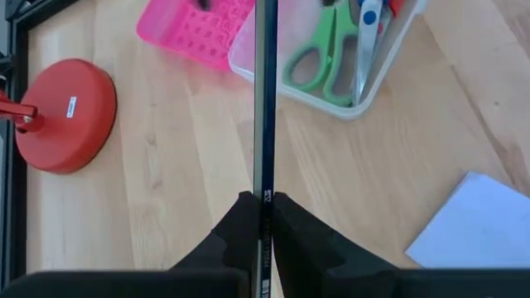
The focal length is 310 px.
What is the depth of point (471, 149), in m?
0.23
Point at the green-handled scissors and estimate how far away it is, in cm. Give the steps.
Position in the image: (335, 28)
Endpoints: (316, 87), (349, 6)
Span in pixels = √((349 − 316)² + (87 − 6)²) = 87 px
True span ≈ 8.1 cm
Depth = focal length × true span / span in pixels = 310 × 8.1 / 87 = 28.9 cm
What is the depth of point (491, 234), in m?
0.20
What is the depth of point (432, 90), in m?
0.25
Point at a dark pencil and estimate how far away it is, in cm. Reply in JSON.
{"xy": [265, 71], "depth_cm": 9.2}
